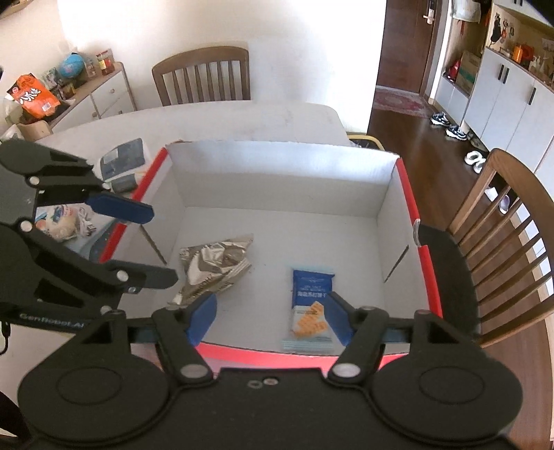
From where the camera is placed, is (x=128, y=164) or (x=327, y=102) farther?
(x=327, y=102)

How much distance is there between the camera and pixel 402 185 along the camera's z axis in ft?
0.78

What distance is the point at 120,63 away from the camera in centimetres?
96.4

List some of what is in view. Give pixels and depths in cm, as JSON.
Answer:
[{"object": "blue biscuit packet", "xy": [312, 305], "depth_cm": 25.7}, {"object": "crumpled gold foil wrapper", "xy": [215, 267], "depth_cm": 25.9}, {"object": "blue-grey pack", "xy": [125, 159], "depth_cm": 38.2}, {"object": "white cardboard box", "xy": [277, 183], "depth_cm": 31.5}]

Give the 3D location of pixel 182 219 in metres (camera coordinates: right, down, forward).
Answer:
(-0.124, -0.023, 0.348)

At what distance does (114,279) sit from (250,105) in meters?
0.55

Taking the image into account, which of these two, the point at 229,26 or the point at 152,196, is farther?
the point at 229,26

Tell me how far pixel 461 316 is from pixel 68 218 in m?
0.91

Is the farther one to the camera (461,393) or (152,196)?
(152,196)

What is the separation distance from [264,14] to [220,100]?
0.49m

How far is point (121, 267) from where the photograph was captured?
12.8 cm

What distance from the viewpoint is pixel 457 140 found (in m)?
1.82

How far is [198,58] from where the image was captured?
937mm

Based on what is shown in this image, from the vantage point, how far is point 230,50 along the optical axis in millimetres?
917

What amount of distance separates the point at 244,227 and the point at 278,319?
132 millimetres

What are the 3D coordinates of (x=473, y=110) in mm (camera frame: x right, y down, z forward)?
(1783, -1106, 1533)

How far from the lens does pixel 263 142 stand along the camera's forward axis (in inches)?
10.69

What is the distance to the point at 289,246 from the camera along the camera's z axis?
1.046ft
